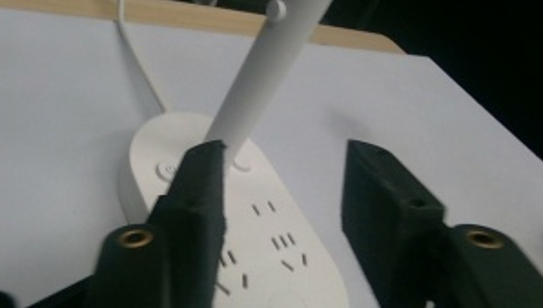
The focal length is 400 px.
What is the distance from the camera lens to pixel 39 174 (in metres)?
0.224

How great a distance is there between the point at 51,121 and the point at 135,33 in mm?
147

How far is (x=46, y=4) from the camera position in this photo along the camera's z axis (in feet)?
1.194

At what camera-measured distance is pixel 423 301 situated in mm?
81

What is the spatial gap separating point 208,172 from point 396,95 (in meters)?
0.503

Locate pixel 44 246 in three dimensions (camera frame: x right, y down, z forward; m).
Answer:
(-0.117, 0.048, 0.198)

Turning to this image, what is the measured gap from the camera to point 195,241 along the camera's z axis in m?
0.076

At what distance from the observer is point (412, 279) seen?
0.079 meters

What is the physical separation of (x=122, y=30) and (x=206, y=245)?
0.330 m

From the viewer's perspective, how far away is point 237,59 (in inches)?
16.54

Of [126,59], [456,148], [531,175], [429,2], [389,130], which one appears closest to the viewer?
[126,59]

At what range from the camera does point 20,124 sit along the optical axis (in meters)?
0.239

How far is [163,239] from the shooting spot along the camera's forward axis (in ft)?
0.225

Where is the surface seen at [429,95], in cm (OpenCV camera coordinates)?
(23.7, -8.8, 60.7)

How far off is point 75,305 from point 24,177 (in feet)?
0.615

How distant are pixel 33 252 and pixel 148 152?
8.0cm

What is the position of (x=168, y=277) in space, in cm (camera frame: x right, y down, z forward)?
(-1.6, 2.0, 6.2)

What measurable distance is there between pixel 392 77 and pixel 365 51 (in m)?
0.059

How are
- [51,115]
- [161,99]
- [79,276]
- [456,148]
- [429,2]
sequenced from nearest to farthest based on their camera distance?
[79,276]
[51,115]
[161,99]
[456,148]
[429,2]

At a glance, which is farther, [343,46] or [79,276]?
[343,46]

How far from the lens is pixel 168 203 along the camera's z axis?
0.078m

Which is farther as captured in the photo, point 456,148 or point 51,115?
point 456,148
